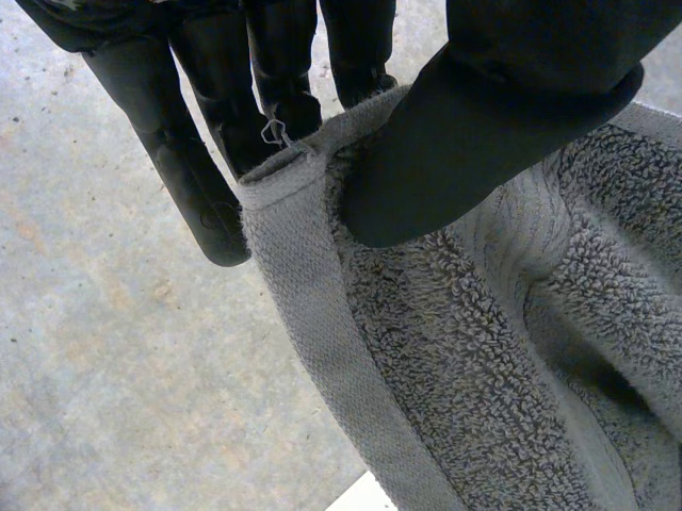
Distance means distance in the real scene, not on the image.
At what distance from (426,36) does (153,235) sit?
610 millimetres

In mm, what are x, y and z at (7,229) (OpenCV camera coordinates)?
(-475, -42, 590)

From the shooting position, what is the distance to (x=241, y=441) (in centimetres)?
61.2

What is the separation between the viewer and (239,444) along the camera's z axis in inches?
24.05

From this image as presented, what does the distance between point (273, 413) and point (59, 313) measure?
0.338 metres

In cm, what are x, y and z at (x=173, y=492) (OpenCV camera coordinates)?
(-23.8, 32.9, 58.3)

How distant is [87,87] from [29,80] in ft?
0.264

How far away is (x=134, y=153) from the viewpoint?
64.1cm

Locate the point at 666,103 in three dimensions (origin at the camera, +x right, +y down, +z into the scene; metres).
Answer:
(0.707, -0.339, 0.904)

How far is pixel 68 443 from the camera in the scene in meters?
0.567

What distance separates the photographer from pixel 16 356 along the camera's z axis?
1.868ft

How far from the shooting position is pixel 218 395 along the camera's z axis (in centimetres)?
61.5

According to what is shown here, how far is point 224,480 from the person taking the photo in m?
0.599

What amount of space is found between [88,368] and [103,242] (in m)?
0.182

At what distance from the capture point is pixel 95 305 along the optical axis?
598mm

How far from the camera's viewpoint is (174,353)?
0.610 metres

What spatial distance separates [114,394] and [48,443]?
3.92 inches

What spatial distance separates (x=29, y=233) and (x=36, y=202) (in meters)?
0.046
